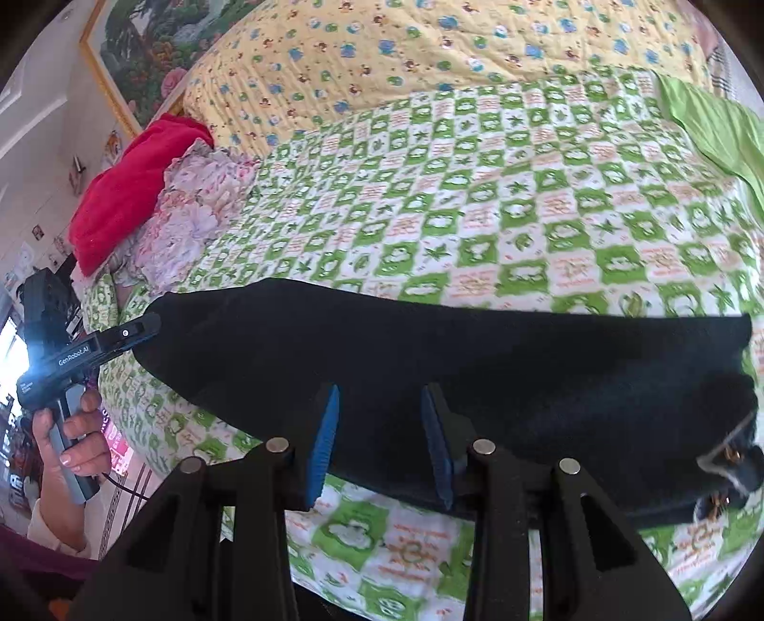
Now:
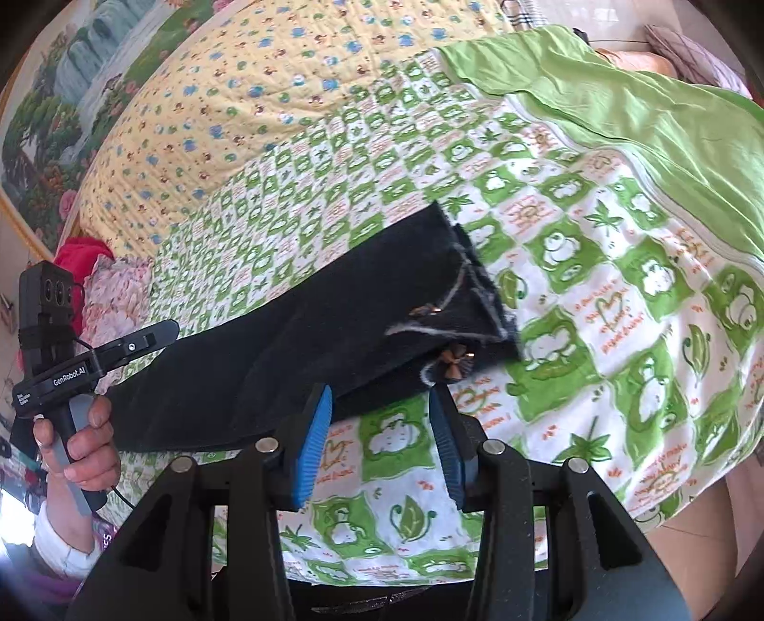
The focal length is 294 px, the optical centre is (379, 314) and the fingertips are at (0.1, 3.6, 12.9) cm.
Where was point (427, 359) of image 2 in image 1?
[701, 496]
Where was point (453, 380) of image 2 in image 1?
[707, 518]
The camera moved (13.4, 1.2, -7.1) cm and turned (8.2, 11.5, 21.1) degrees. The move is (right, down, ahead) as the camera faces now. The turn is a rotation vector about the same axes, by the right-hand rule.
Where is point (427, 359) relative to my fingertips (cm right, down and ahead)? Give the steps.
Same point in image 1: (701, 496)
Lens distortion: too large to triangulate
Estimated depth ≈ 13.6 cm
Right of the camera = (x - centre x) × depth / focal length = (427 - 379) × 13.6 / 294 = 2.2 cm
Down from the camera = (y - centre y) × depth / focal length = (359 - 314) × 13.6 / 294 = 2.1 cm
From the fingertips = (right, down, depth) - fingertips = (2.2, 2.1, 13.6) - (0.1, 3.6, 12.9) = (2.1, -1.5, 0.7) cm
Would the fingertips close on that exact spot? maybe
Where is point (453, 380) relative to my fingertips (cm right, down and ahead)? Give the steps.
Same point in image 1: (707, 518)
Lens distortion: too large to triangulate
Estimated depth ≈ 13.0 cm
Right of the camera ≈ 3.4 cm
Down from the camera ≈ 3.0 cm
From the fingertips = (right, down, depth) - fingertips = (3.4, 3.0, 13.0) - (0.1, 3.6, 12.9) = (3.3, -0.6, 0.1) cm
Would the fingertips close on that exact spot? maybe
